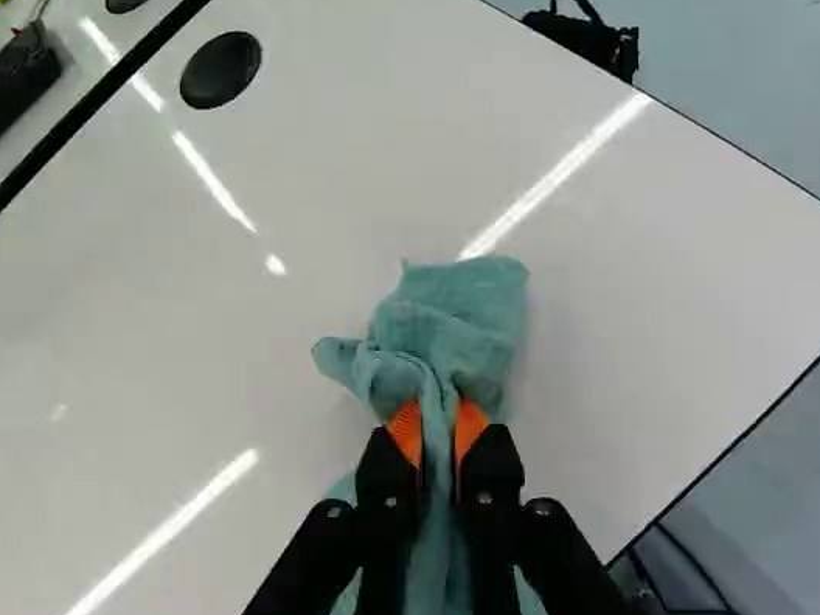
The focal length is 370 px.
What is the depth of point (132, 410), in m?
0.281
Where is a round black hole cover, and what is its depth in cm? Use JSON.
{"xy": [219, 72], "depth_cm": 34.6}
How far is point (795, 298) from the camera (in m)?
0.203
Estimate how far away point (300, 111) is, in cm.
31.5
